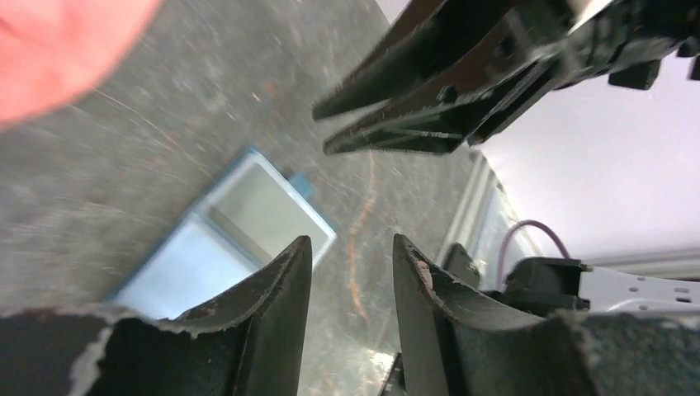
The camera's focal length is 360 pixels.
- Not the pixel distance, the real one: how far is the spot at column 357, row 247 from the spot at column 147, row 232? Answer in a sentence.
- The segment joining the spot at column 357, row 247 and the spot at column 147, row 232 has a length of 18.3 centimetres.
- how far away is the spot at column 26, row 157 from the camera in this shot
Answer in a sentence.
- In this image, the depth of the spot at column 26, row 157 is roughly 19.6 centimetres.
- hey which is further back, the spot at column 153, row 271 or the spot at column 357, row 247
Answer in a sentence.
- Between the spot at column 153, row 271 and the spot at column 357, row 247, the one lying at greater depth is the spot at column 357, row 247.
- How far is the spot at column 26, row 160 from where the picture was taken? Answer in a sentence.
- The distance from the camera to the spot at column 26, row 160 is 19.5 centimetres.
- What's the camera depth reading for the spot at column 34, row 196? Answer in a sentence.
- From where the picture was taken, the spot at column 34, row 196 is about 19.4 centimetres away.
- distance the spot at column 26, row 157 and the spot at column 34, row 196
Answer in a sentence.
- Measured in 3D, the distance from the spot at column 26, row 157 to the spot at column 34, row 196 is 2.3 centimetres.
